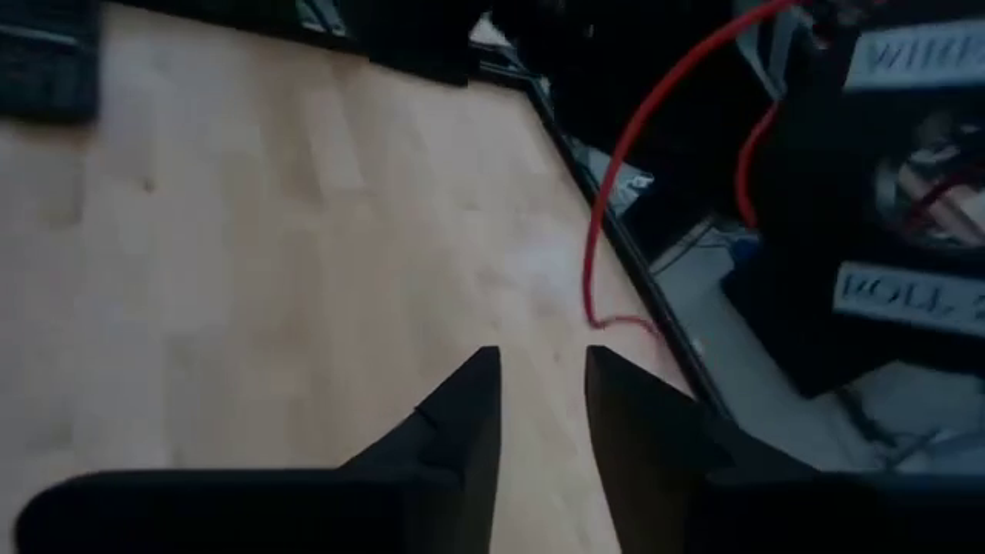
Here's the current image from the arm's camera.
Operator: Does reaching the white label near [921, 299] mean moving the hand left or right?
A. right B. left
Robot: A. right
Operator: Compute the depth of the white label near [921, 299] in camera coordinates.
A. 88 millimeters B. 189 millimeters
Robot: A. 88 millimeters
